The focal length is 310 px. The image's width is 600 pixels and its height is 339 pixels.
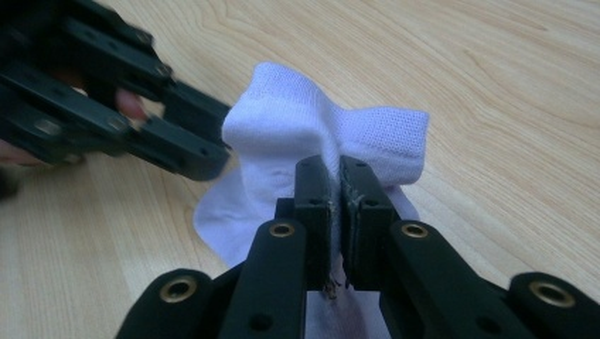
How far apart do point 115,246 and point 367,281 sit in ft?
0.535

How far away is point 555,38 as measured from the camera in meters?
0.221

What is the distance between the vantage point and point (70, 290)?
170 millimetres

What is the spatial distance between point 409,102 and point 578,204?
0.106m

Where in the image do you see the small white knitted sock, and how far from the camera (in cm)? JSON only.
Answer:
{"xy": [297, 134], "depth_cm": 10.4}

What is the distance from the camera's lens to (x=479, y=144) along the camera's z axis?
18.3cm

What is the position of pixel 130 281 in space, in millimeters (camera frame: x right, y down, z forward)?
(-92, 62, 168)

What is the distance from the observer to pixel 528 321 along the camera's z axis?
52mm

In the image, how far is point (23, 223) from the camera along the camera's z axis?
0.199 meters

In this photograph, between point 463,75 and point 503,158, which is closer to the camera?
point 503,158

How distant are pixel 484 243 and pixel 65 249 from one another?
0.236 meters

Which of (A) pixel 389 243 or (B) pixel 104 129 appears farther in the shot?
(B) pixel 104 129

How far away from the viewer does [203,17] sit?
1.002 ft

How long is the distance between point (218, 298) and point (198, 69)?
0.782ft

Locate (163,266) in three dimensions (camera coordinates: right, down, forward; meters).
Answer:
(-0.075, 0.054, 0.170)

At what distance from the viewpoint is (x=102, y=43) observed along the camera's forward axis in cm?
14.0

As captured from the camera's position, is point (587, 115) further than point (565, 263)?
Yes

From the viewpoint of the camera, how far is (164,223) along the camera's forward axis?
184mm
